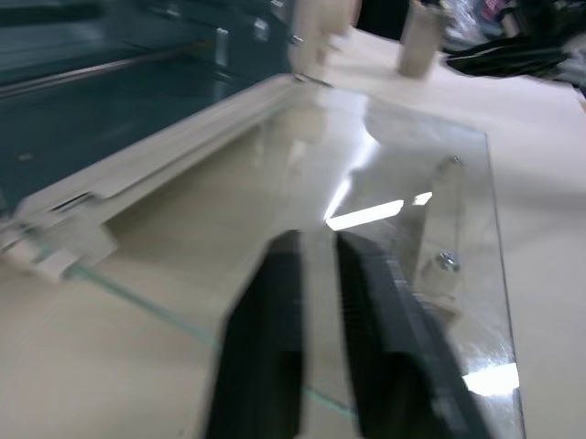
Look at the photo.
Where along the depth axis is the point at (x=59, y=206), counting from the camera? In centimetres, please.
14.0 cm
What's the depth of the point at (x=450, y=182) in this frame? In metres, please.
0.286 m
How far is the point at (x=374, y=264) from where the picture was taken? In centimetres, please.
7.5 cm
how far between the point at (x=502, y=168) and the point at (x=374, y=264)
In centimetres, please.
30.6 cm
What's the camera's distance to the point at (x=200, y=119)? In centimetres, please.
21.4 cm
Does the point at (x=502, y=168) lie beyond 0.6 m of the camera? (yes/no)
no
